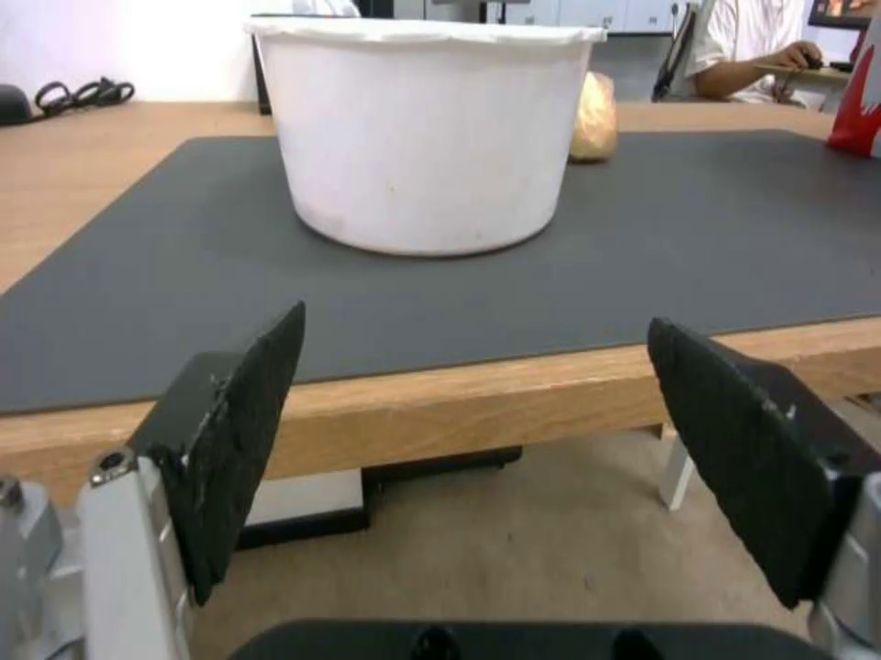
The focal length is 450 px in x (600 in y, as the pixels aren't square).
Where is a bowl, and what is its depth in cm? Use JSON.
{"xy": [422, 127], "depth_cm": 23.6}
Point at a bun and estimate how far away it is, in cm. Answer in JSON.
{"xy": [594, 116], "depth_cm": 44.8}
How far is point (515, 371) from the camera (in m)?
0.206
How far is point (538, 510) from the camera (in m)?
1.177
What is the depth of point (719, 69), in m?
1.819
